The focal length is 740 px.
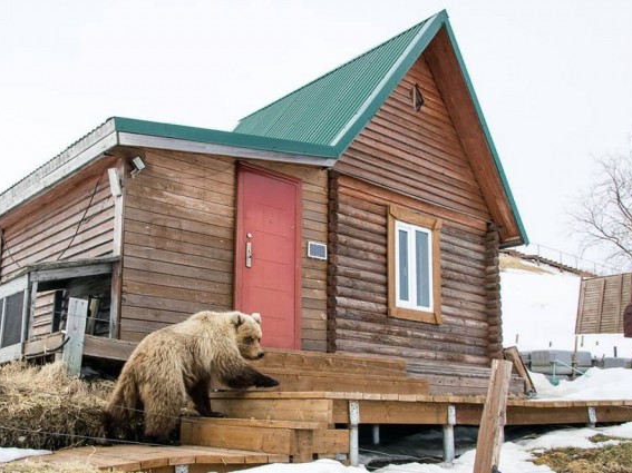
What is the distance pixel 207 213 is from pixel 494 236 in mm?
6913

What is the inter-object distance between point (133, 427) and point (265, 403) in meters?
1.21

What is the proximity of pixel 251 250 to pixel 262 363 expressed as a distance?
7.29 feet

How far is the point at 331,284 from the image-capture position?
11.1 metres

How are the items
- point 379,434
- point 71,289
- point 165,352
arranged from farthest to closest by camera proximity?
1. point 71,289
2. point 379,434
3. point 165,352

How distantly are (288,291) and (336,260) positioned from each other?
1.08m

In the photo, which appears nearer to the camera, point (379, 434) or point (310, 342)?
point (379, 434)

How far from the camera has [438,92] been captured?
45.7 ft

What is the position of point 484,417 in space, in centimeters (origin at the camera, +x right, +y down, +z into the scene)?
(126, 136, 558)

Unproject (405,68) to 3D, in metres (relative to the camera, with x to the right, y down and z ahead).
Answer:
(1.49, -2.81, 12.36)

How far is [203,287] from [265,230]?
1.37m

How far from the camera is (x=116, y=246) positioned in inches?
346

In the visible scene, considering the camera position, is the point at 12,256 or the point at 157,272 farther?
the point at 12,256

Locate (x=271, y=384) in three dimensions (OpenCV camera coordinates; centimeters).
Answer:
(-43, 143, 712)

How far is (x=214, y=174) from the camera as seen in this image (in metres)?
9.82

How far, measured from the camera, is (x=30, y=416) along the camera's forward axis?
633 centimetres

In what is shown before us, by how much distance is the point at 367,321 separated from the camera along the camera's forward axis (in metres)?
11.7

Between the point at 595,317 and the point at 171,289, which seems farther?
the point at 595,317

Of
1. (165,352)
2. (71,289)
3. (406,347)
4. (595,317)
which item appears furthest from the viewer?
(595,317)

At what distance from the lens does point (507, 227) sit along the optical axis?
14759mm

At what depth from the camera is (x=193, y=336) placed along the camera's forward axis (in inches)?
277

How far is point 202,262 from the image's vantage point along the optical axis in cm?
949

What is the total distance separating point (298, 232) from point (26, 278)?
394cm
